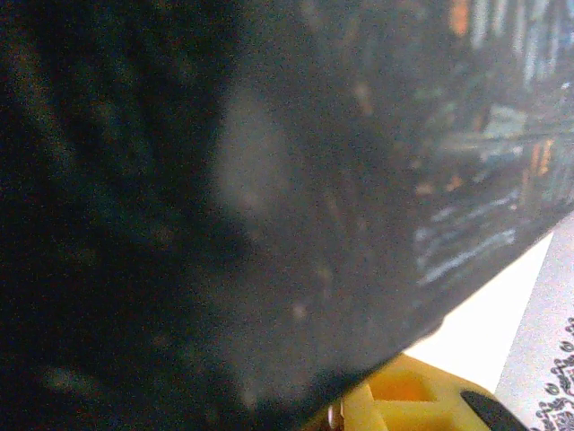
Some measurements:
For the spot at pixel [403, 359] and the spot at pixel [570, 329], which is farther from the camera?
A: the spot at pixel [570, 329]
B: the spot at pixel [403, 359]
A
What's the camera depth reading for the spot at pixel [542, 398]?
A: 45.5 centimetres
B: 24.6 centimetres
A
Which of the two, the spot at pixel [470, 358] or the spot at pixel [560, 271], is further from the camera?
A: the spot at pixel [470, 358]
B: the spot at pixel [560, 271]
B
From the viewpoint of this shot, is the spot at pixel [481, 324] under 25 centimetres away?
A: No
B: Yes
A
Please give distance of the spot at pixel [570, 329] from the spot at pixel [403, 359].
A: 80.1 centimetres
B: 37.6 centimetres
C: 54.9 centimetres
C
